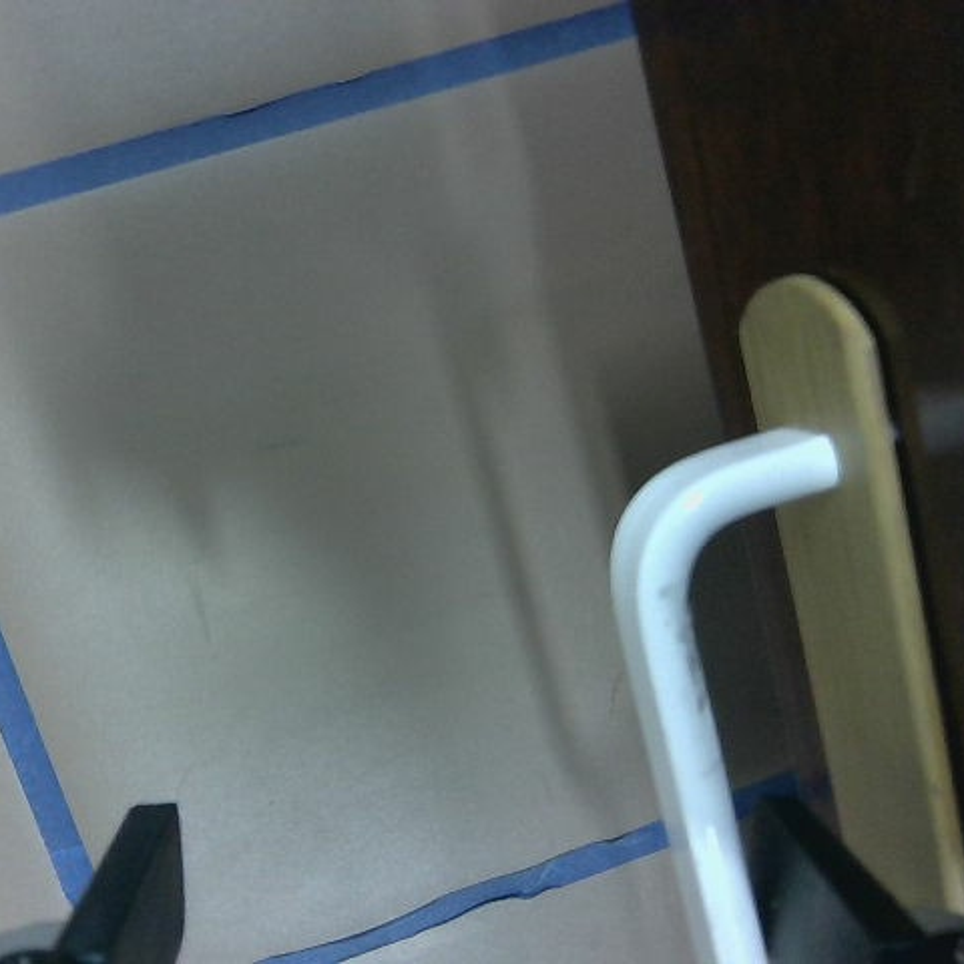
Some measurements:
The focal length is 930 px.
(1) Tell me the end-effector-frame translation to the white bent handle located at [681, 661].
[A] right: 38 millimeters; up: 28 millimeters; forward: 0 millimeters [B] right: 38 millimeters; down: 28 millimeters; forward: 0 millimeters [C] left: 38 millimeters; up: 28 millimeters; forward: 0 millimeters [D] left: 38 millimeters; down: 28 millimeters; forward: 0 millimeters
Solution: [A] right: 38 millimeters; up: 28 millimeters; forward: 0 millimeters
